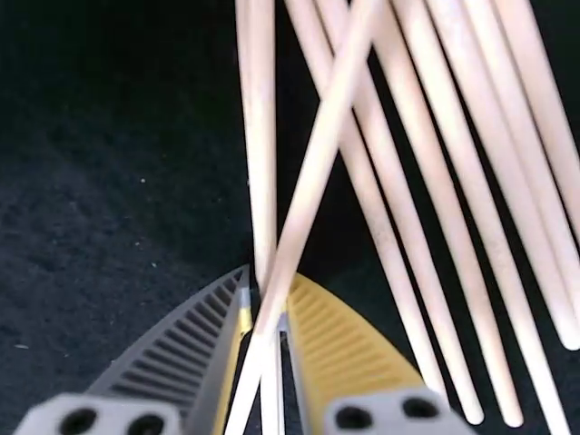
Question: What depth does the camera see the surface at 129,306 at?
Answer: ~0.135 metres

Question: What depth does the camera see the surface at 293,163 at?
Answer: ~0.115 metres

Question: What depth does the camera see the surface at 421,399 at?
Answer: ~0.078 metres

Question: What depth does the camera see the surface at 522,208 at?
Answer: ~0.116 metres

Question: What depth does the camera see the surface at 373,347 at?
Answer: ~0.094 metres

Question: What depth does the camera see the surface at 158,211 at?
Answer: ~0.120 metres

